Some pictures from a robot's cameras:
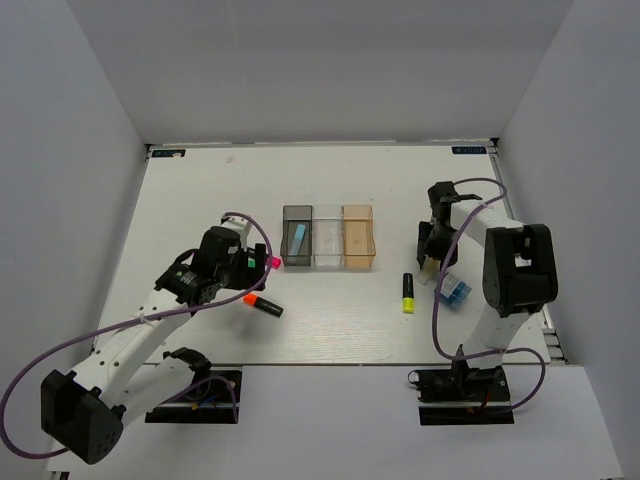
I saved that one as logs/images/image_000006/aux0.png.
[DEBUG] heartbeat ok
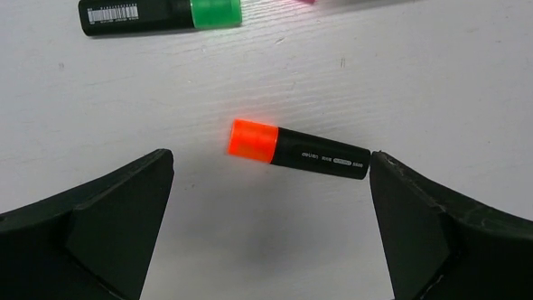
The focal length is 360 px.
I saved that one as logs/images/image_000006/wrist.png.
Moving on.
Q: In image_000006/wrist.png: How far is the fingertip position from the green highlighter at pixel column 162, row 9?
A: About 0.139 meters
